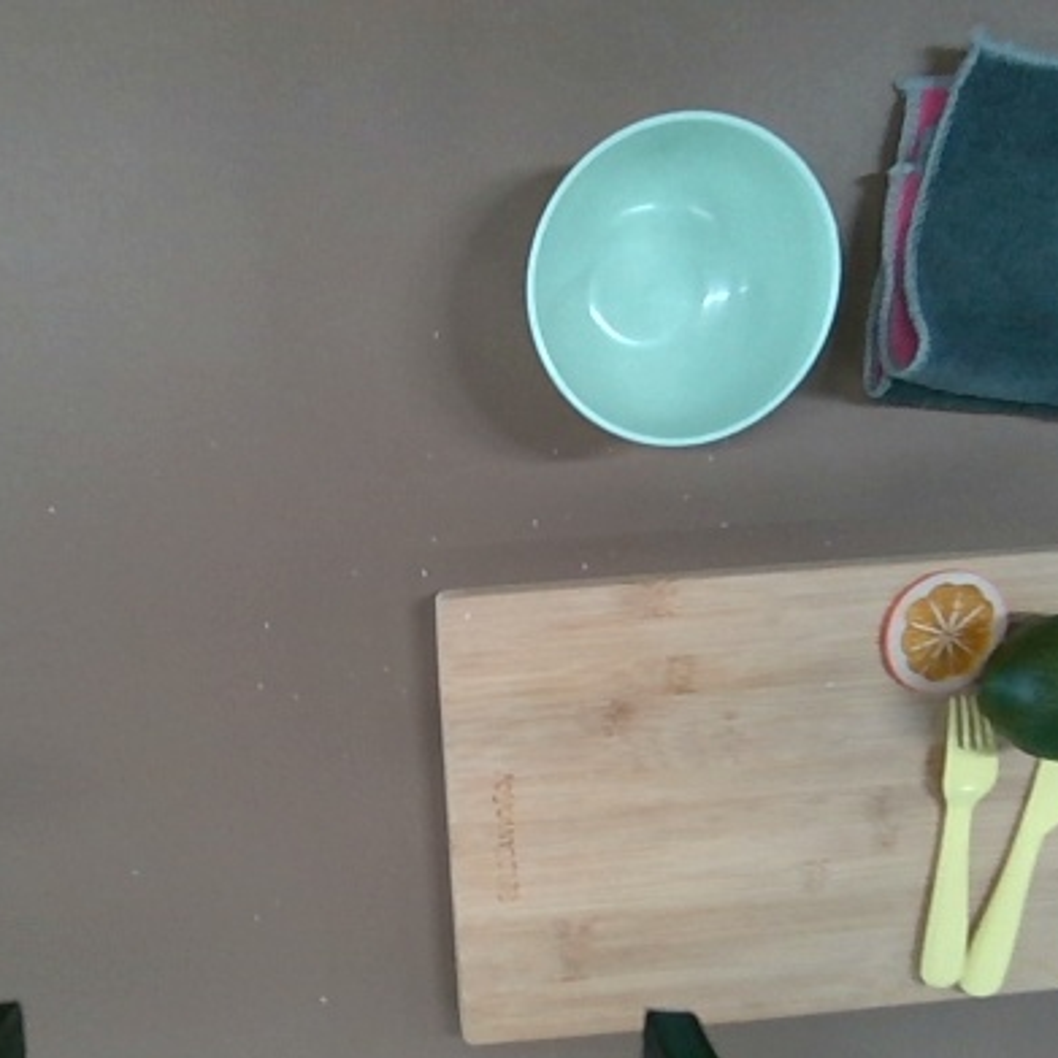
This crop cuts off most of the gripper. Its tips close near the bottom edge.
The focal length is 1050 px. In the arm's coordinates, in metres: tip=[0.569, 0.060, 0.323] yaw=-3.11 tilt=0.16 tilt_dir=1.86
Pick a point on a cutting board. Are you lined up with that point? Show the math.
Cutting board: pixel (691, 764)
Where the gripper would land: (351, 593)
Gap right in the image ~ 0.158 m
Gap up in the image ~ -0.084 m
Image right, in the arm's axes = (cos(yaw), sin(yaw)) = (cos(-3.11), sin(-3.11)) = (-1.000, -0.032)
Image up, in the arm's axes = (-sin(yaw), cos(yaw)) = (0.032, -1.000)
Move = gap right * image right + gap up * image up = 0.158 * (-1.000, -0.032) + (-0.084) * (0.032, -1.000) = (-0.161, 0.079) m
Goal = tip + move = (0.569, 0.060) + (-0.161, 0.079) = (0.408, 0.139) m
Length of the move = sqrt((-0.161)**2 + 0.079**2) = 0.179 m
Lined up (within 0.02 m)? 0.179 >= 0.02, so no
